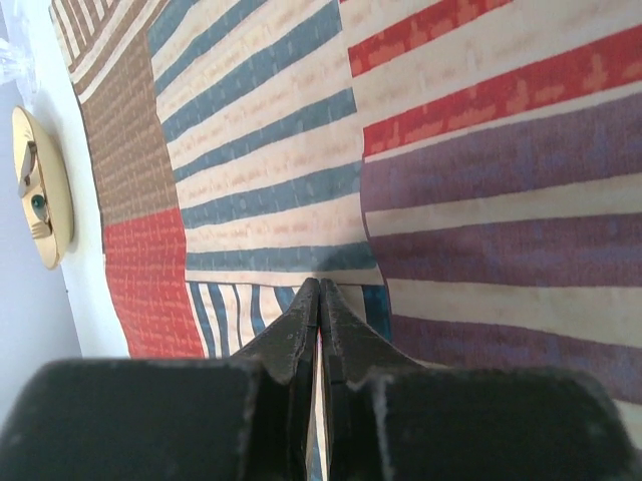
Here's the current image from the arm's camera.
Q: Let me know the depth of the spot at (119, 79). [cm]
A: roughly 27 cm
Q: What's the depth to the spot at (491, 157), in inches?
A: roughly 4 in
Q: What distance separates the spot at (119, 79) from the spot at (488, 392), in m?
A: roughly 0.31 m
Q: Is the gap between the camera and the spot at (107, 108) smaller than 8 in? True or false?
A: false
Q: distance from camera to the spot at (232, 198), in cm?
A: roughly 19 cm
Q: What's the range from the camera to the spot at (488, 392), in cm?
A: roughly 3 cm
